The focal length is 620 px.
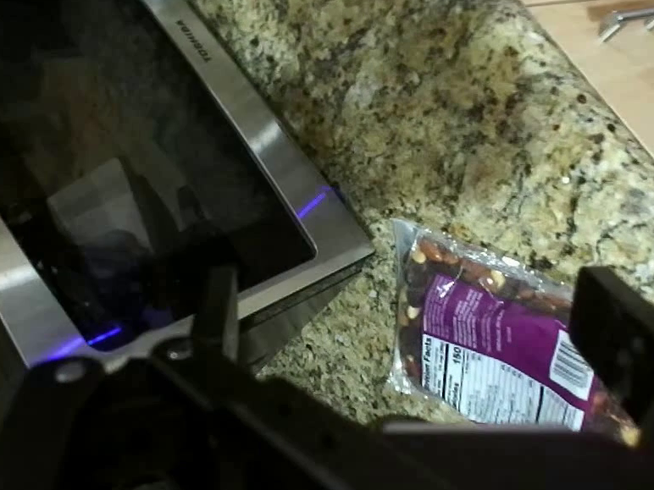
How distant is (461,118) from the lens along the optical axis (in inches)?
16.81

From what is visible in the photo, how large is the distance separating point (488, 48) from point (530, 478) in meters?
0.356

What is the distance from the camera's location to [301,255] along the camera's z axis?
435mm

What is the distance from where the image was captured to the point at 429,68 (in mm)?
432

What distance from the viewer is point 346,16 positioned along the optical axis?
1.519 ft

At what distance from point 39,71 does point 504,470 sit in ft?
1.560

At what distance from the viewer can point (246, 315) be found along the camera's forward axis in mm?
381

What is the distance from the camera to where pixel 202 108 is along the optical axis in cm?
48.4

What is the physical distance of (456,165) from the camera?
17.36 inches

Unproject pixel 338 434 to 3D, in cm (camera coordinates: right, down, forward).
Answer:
(0.2, 2.7, 8.8)

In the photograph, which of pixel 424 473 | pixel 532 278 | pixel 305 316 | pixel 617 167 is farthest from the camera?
pixel 305 316

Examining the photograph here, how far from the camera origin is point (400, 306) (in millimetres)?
481

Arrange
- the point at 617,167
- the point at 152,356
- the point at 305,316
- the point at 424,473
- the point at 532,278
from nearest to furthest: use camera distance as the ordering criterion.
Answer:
1. the point at 424,473
2. the point at 152,356
3. the point at 617,167
4. the point at 532,278
5. the point at 305,316

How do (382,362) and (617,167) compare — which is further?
(382,362)

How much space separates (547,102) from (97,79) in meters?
0.333

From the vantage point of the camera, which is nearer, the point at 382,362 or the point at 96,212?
the point at 96,212

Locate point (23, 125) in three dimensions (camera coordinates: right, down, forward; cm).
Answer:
(-21.5, -8.5, 42.7)

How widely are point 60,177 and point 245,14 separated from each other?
0.221 m

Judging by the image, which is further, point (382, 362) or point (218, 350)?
point (382, 362)

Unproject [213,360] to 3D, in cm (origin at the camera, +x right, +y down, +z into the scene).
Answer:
(-2.1, 2.1, 11.3)

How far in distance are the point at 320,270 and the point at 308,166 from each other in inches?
3.87

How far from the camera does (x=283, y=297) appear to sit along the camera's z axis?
40.5 cm

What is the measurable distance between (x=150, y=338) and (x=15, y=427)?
27.8 cm
